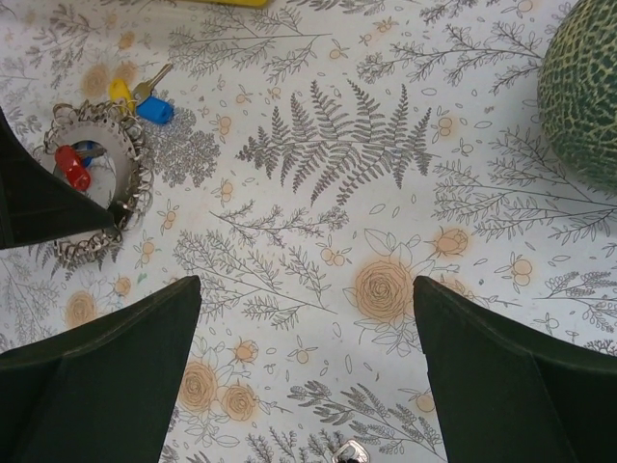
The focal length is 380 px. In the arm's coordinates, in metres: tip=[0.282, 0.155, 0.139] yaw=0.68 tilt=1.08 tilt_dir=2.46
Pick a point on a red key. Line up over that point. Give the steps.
Red key: at (67, 159)
Spot straight below the gripper: (372, 291)
Error right in the picture ≈ -0.299 m
Error up in the picture ≈ 0.130 m
Picture right, in the arm's axes = (cos(yaw), sin(yaw)) = (cos(0.68), sin(0.68)) = (0.778, 0.629)
Picture up, in the arm's axes = (-sin(yaw), cos(yaw)) = (-0.629, 0.778)
Move = error right × picture right + error up × picture up = -0.299 × (0.778, 0.629) + 0.130 × (-0.629, 0.778) = (-0.314, -0.087) m
New position = tip + move = (0.282, 0.155) + (-0.314, -0.087) = (-0.032, 0.068) m
Distance to move = √((-0.314)² + (-0.087)²) = 0.326 m
Lined up to begin with (within 0.02 m)? 0.326 ≥ 0.02, so no
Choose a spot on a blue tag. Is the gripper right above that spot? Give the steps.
Blue tag: at (155, 110)
Spot straight below the gripper: (372, 291)
Error right in the picture ≈ -0.194 m
Error up in the picture ≈ 0.164 m
Picture right, in the arm's axes = (cos(yaw), sin(yaw)) = (cos(0.68), sin(0.68)) = (0.778, 0.629)
Picture up, in the arm's axes = (-sin(yaw), cos(yaw)) = (-0.629, 0.778)
Move = error right × picture right + error up × picture up = -0.194 × (0.778, 0.629) + 0.164 × (-0.629, 0.778) = (-0.254, 0.006) m
New position = tip + move = (0.282, 0.155) + (-0.254, 0.006) = (0.028, 0.161) m
Distance to move = √((-0.254)² + 0.006²) = 0.254 m
Lined up (within 0.02 m)? 0.254 ≥ 0.02, so no
